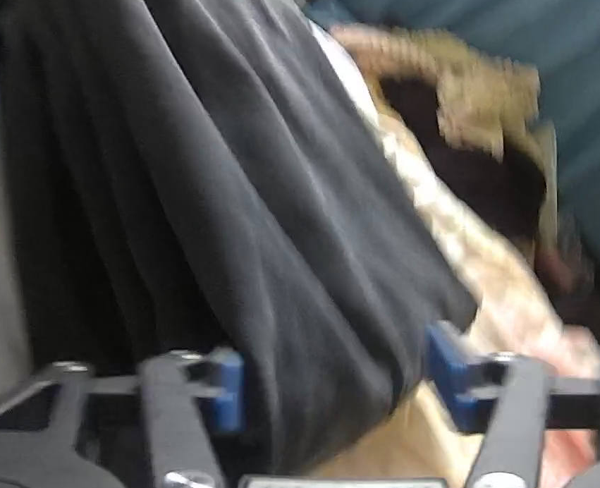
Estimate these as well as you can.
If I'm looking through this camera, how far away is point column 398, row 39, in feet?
4.2 feet
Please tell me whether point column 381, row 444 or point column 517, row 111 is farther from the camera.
point column 517, row 111
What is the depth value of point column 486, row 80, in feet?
4.1 feet
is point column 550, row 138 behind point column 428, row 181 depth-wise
yep
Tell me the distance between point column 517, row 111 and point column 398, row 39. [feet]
1.2 feet
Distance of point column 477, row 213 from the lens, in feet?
3.8 feet
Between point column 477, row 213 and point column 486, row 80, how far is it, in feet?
1.2 feet
